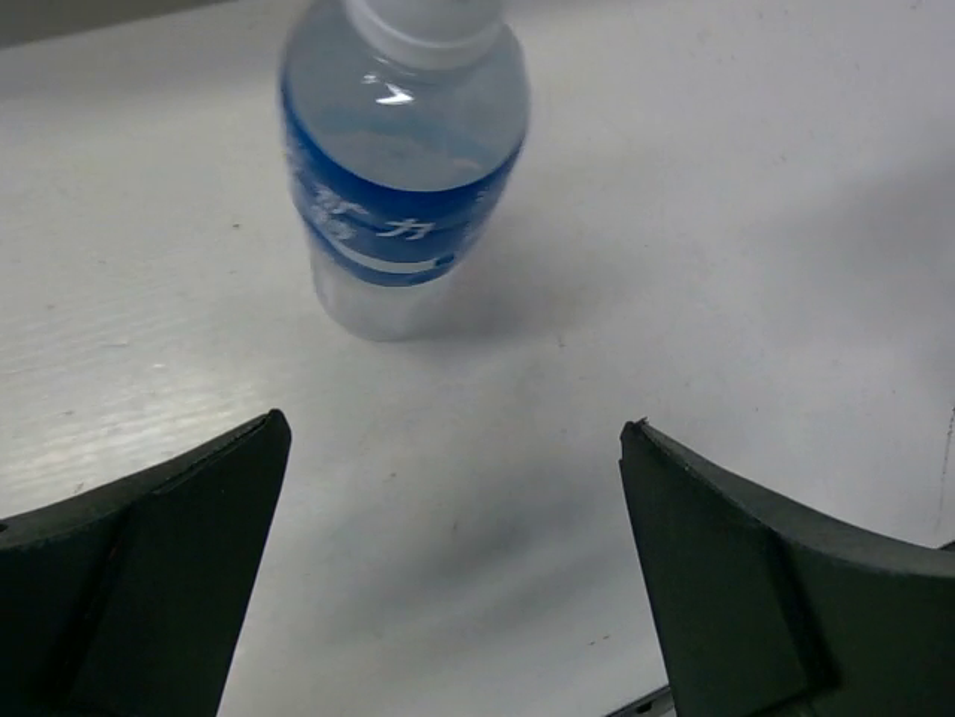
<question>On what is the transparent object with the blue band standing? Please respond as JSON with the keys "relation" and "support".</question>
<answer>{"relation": "on", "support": "white surface"}</answer>
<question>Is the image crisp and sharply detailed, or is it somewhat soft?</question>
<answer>The image is somewhat soft, with fine details appearing slightly blurred.</answer>
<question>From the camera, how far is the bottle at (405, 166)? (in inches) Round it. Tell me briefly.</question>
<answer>Around 5 inches.</answer>
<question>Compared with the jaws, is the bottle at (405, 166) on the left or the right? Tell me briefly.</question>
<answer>The bottle at (405, 166)? left.</answer>
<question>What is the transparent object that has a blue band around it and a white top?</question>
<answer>It is a plastic bottle with a blue label and a white cap.</answer>
